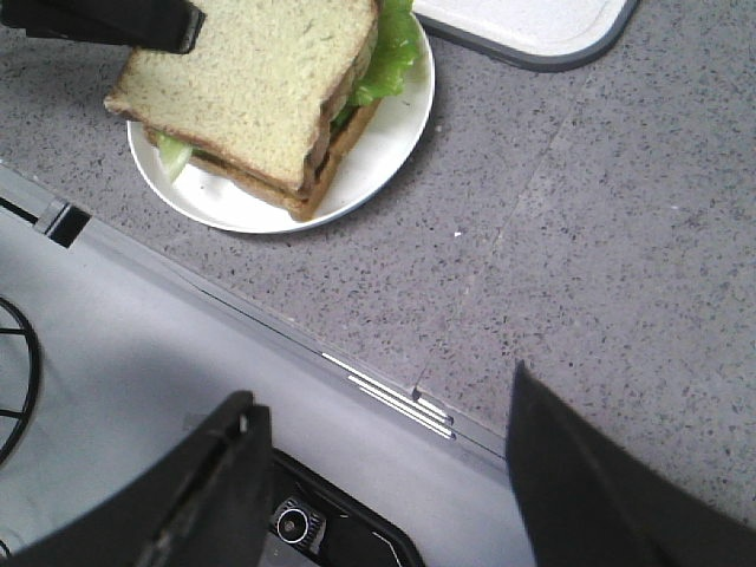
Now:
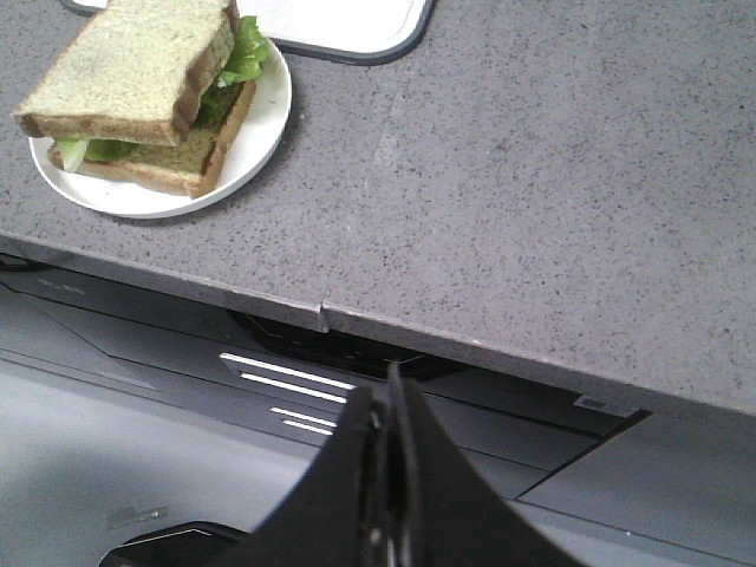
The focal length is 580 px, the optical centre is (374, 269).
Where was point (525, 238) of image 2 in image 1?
[699, 361]
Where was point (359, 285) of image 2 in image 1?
[466, 373]
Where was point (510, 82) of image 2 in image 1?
[726, 128]
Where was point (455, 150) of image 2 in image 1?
[628, 214]
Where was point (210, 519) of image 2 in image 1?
[275, 445]
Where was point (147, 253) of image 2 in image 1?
[232, 271]
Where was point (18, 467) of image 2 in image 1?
[113, 353]
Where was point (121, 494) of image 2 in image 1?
[199, 401]
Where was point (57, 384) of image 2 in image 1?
[158, 283]
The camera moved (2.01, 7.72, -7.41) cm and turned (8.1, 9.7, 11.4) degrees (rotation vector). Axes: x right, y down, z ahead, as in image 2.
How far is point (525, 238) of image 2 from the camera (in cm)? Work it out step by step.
Match in image 1: (699, 361)
Lens distortion: small
With the camera's turn undone = (699, 361) rotated by (-8.1, -9.7, -11.4) degrees = (605, 382)
Disparity in y = 382 − 238 = 144 px
Pixels from centre = 382 − 269 = 113 px
Depth = (focal length × move down − pixels from centre × move ahead) ÷ disparity = (580 × 7.72 − 113 × (-7.41)) ÷ 144 = (4477.6 − (-837.33)) ÷ 144 = 5314.93 ÷ 144 = 36.9 cm
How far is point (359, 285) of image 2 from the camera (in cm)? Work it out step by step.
Match in image 1: (466, 373)
Lens distortion: small
With the camera's turn undone = (466, 373) rotated by (-8.1, -9.7, -11.4) degrees = (396, 447)
Disparity in y = 447 − 285 = 162 px
Pixels from centre = 447 − 269 = 178 px
Depth = (focal length × move down − pixels from centre × move ahead) ÷ disparity = (580 × 7.72 − 178 × (-7.41)) ÷ 162 = (4477.6 − (-1318.98)) ÷ 162 = 5796.58 ÷ 162 = 35.8 cm
